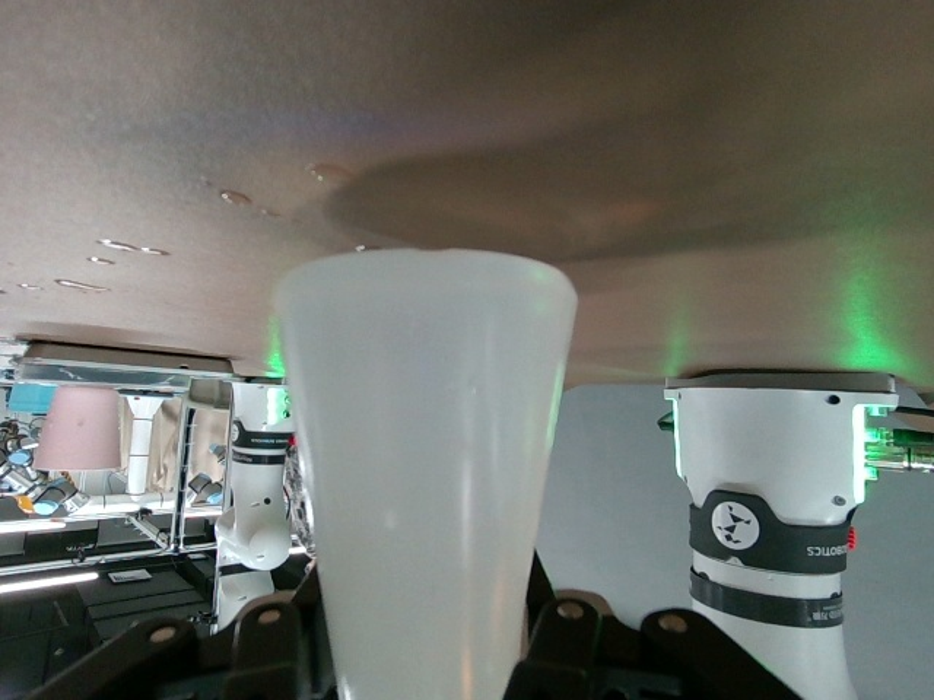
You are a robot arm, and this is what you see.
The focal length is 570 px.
Find: distance between gripper tips and the bottle at [422, 467]. The gap is 2.6 in.
